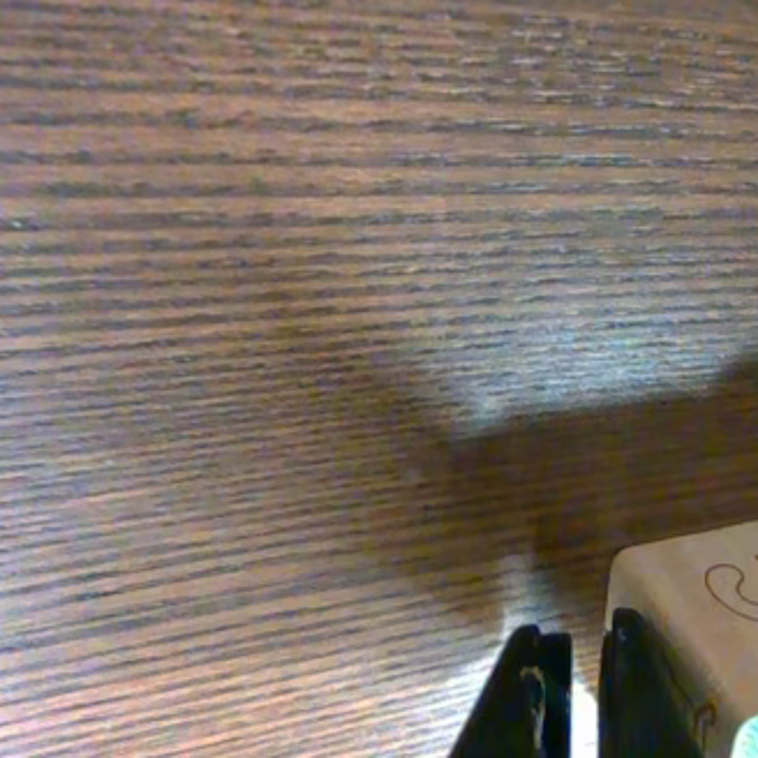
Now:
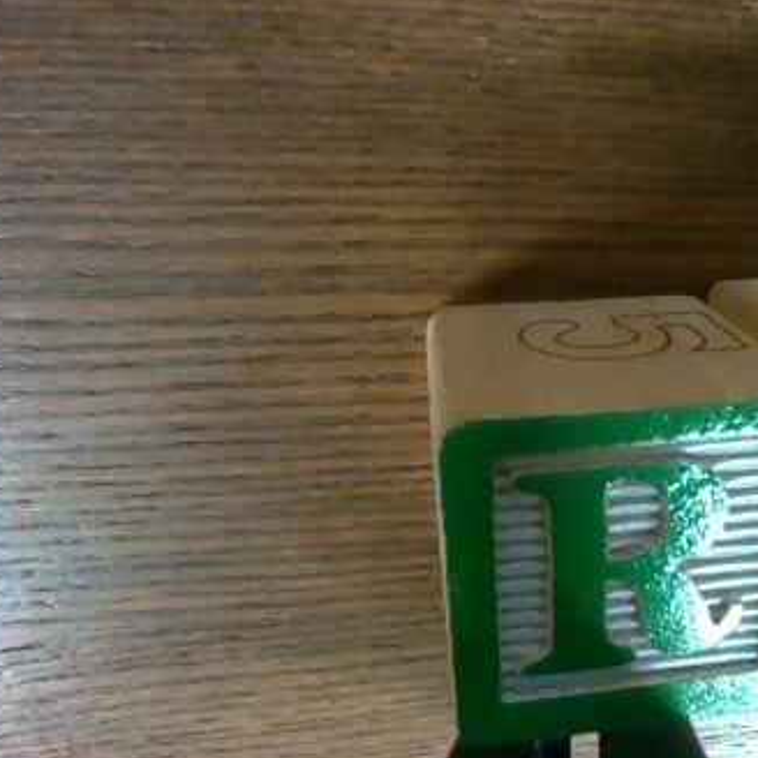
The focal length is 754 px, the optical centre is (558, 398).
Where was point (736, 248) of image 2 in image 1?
out of view
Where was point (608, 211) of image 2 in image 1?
[711, 466]
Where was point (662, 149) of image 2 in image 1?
[751, 420]
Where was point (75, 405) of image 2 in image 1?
[300, 666]
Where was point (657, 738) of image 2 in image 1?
on the gripper
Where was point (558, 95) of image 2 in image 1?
[685, 397]
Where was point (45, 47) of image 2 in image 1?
[311, 416]
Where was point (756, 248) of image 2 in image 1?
out of view
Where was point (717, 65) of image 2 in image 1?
out of view
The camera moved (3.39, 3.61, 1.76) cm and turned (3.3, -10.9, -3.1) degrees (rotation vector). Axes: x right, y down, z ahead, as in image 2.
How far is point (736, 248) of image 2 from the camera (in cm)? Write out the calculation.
Match in image 1: out of view, so can't triangulate
Depth by eye ≈ 8.2 cm
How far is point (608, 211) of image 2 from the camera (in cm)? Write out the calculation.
Match in image 1: (711, 466)
Lens distortion: small
Corrected for the turn = (711, 466) rotated by (-3.3, 10.9, 3.1) degrees = (865, 528)
Parallax in y = 528 - 211 = 317 px
Pixels from centre = 528 - 398 = 130 px
Depth = (focal length * move down - pixels from centre * move ahead) / parallax = (754 * 3.61 - 130 * 1.76) / 317 = (2721.94 - 228.8) / 317 = 2493.14 / 317 = 7.9 cm
